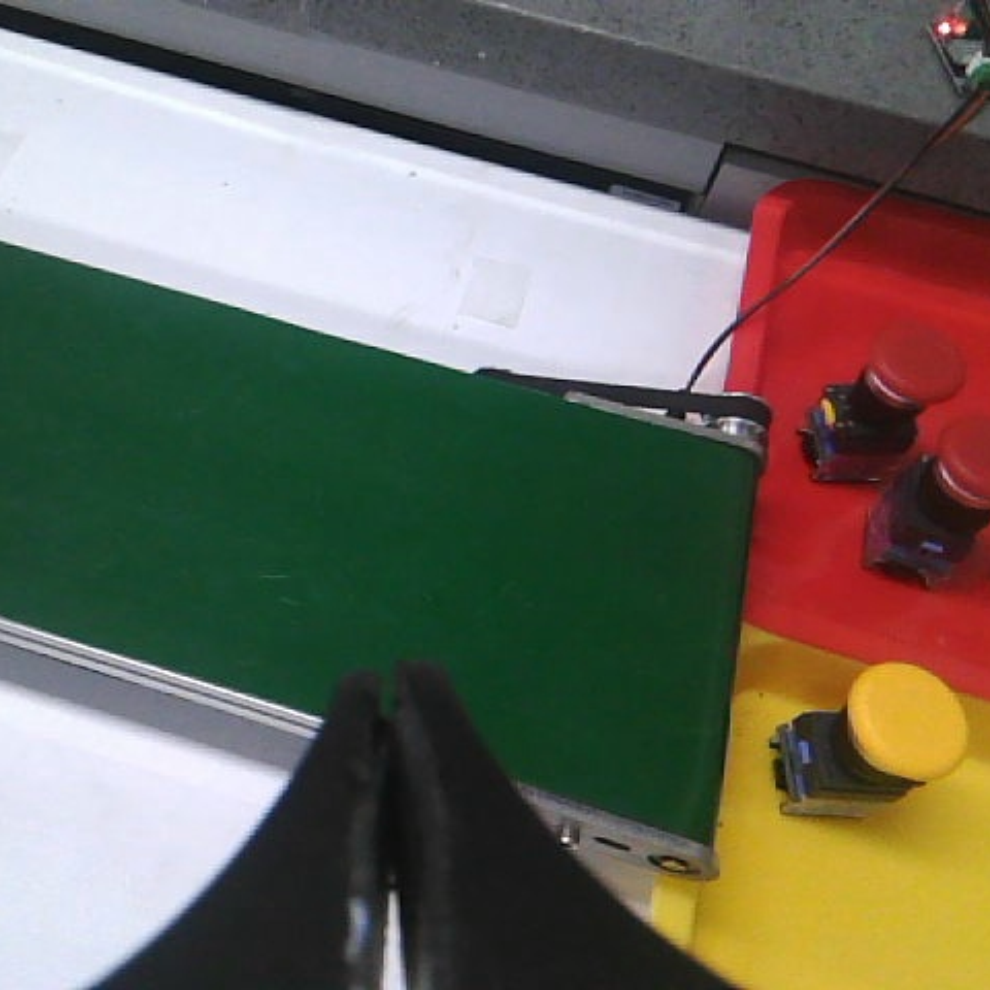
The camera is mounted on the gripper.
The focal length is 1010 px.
### Would panning the wrist camera slightly right bring the yellow tray located at 929,892 nearer the image centre?
[A] yes
[B] no
[A]

### If this picture were rotated 90 degrees counterclockwise, which of the yellow button located at 906,716 or the red button located at 988,458 would be further left?
[A] the yellow button
[B] the red button
[B]

